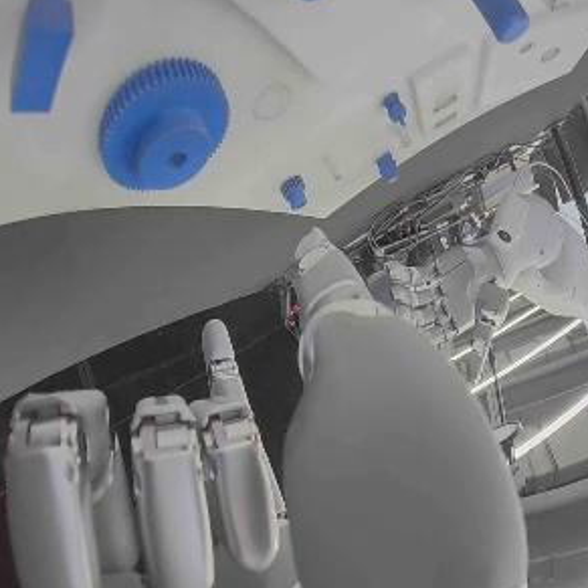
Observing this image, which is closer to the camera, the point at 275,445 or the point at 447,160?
the point at 447,160

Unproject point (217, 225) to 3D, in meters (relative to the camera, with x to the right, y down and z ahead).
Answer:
(-0.074, -0.055, 0.261)

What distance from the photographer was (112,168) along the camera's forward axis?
106 mm

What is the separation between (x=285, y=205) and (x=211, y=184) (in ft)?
0.38

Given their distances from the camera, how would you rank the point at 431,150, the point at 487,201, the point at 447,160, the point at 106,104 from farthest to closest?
1. the point at 487,201
2. the point at 447,160
3. the point at 431,150
4. the point at 106,104

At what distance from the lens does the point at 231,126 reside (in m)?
0.15

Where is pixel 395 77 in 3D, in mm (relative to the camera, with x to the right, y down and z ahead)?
(70, -127, 171)

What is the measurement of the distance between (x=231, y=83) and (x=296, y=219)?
250 millimetres

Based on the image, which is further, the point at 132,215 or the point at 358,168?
the point at 358,168

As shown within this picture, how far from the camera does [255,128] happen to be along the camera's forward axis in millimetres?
161

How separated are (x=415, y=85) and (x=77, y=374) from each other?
2.640ft

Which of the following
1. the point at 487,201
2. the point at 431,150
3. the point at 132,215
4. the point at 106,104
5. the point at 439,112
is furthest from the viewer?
the point at 487,201

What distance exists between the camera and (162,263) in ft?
0.86

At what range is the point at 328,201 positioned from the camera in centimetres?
35.3

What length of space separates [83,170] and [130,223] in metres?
0.07

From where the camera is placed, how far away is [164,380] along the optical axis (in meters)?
0.77

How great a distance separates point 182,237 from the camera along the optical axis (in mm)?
242

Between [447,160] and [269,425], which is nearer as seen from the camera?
[447,160]

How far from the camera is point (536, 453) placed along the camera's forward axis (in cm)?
239.9

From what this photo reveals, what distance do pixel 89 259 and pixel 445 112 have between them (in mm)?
322

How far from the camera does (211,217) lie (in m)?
0.24

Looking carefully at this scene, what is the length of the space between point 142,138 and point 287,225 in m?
0.28

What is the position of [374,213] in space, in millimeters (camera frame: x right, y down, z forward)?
(174, -146, 581)
